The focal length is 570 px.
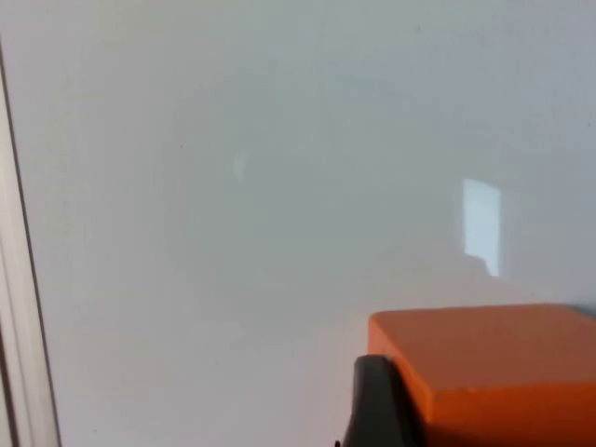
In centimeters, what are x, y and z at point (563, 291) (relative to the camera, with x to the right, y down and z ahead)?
(7.2, 1.6, 15.7)

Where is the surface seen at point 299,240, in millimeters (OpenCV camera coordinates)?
(0, 2, 149)

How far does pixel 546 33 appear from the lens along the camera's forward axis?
0.492ft

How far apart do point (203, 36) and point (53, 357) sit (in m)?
0.089

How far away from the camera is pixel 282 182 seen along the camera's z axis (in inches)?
5.79

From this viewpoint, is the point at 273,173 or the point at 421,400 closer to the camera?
the point at 421,400

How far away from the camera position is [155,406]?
150 mm

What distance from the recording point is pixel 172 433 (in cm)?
15.1

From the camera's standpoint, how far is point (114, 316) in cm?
14.7

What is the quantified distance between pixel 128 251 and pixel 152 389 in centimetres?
3.7

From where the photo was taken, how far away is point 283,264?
14.9 cm

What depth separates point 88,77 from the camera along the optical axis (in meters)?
0.140

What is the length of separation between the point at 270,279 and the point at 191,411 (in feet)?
0.133

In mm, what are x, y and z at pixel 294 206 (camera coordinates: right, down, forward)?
(-2, -7, 148)

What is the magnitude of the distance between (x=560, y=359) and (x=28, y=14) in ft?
0.461

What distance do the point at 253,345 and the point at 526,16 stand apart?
111 mm

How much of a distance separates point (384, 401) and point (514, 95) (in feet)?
0.304

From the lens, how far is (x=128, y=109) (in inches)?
5.59

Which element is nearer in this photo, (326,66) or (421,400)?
(421,400)

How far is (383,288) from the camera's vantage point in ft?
0.500

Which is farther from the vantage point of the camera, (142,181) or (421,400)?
(142,181)
